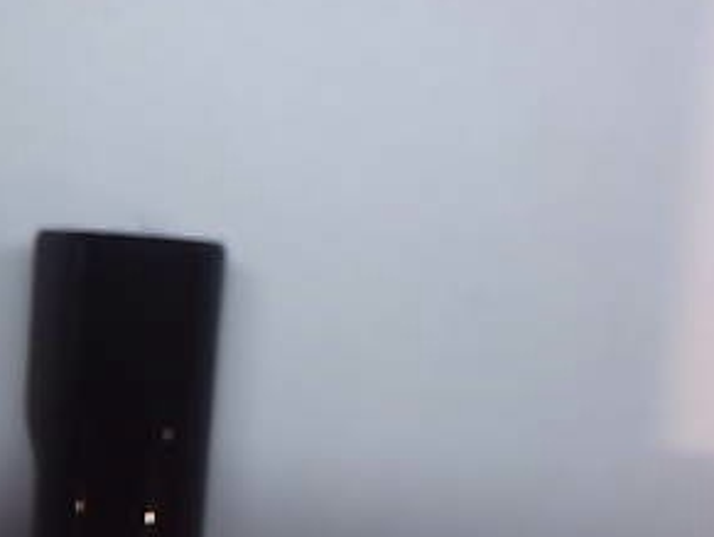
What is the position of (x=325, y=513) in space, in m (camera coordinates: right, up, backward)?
(-0.003, -0.022, -0.102)

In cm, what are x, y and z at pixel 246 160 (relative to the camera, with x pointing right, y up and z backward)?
(-1.0, 1.0, -10.1)

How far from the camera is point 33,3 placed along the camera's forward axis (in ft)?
0.324

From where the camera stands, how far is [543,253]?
10.3 cm

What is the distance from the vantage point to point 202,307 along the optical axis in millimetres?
88

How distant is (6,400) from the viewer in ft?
0.326

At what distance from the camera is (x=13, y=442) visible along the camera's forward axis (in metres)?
0.099

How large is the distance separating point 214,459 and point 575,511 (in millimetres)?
33

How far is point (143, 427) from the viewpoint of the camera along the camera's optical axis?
0.285ft

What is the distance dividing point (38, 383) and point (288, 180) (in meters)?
0.029

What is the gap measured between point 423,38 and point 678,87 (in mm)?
23

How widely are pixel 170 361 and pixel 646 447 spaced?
1.77 inches

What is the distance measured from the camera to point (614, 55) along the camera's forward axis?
0.339 feet

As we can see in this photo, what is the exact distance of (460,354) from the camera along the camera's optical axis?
0.103 metres

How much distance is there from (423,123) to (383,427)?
2.8 cm

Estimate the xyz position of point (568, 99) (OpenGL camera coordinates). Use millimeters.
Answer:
(19, 15, -103)

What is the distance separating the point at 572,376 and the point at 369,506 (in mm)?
22

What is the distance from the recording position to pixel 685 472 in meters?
0.105
